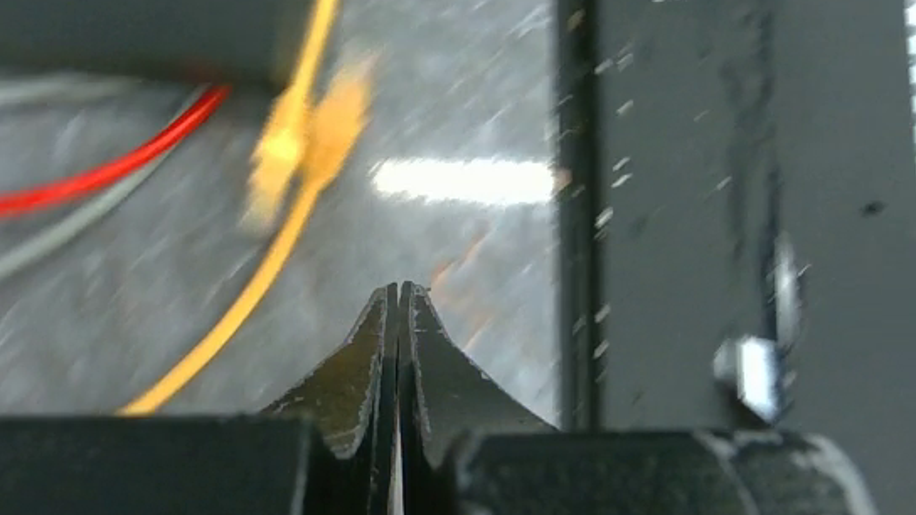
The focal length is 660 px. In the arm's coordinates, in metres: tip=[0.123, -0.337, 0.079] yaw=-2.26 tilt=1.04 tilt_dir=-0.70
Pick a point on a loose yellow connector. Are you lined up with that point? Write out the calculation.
Loose yellow connector: at (297, 135)
Going straight down, the gripper lands at: (401, 310)
Gap right in the picture ≈ -0.032 m
Gap up in the picture ≈ 0.054 m
Picture right, in the arm's axes = (cos(yaw), sin(yaw)) = (cos(-2.26), sin(-2.26)) = (-0.636, -0.772)
Picture up, in the arm's axes = (-sin(yaw), cos(yaw)) = (0.772, -0.636)
Move = gap right · picture right + gap up · picture up = -0.032 · (-0.636, -0.772) + 0.054 · (0.772, -0.636) = (0.062, -0.010) m
New position = tip + move = (0.123, -0.337) + (0.062, -0.010) = (0.185, -0.347) m
Length of the move = √(0.062² + (-0.010)²) = 0.063 m
Lined up (within 0.02 m)? 0.063 ≥ 0.02, so no
